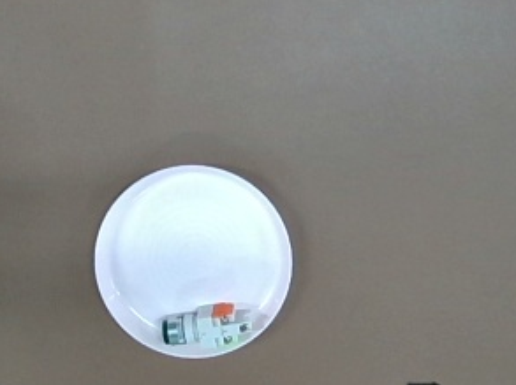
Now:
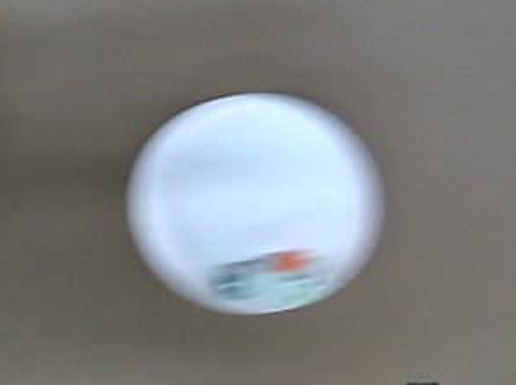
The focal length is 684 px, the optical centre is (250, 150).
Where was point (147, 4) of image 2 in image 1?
[112, 91]
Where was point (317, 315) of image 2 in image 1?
[248, 362]
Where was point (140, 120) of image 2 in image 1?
[100, 187]
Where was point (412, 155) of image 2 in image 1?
[327, 219]
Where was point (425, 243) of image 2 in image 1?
[339, 295]
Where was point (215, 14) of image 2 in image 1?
[168, 101]
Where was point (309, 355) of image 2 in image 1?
out of view
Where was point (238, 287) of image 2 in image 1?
[180, 333]
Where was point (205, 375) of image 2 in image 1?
out of view
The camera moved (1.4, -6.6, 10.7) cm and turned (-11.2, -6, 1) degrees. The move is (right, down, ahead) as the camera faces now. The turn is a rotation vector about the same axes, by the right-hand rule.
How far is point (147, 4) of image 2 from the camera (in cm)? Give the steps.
Same point in image 1: (112, 91)
Lens distortion: small
With the camera's turn undone = (112, 91) rotated by (11.2, 6, -1) degrees = (180, -44)
Shift in y = -44 - 4 = -48 px
Pixels from centre = -44 - 150 = -194 px
Depth = (focal length * move down - pixels from centre * move ahead) / shift = (684 * (-6.6) - (-194) * 10.7) / (-48) = (-4514.4 - (-2075.8)) / (-48) = -2438.6 / (-48) = 50.8 cm
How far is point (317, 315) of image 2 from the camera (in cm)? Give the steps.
Same point in image 1: (248, 362)
Lens distortion: small
With the camera's turn undone = (248, 362) rotated by (11.2, 6, -1) degrees = (321, 222)
Shift in y = 222 - 315 = -93 px
Pixels from centre = 222 - 150 = 72 px
Depth = (focal length * move down - pixels from centre * move ahead) / shift = (684 * (-6.6) - 72 * 10.7) / (-93) = (-4514.4 - 770.4) / (-93) = -5284.8 / (-93) = 56.8 cm
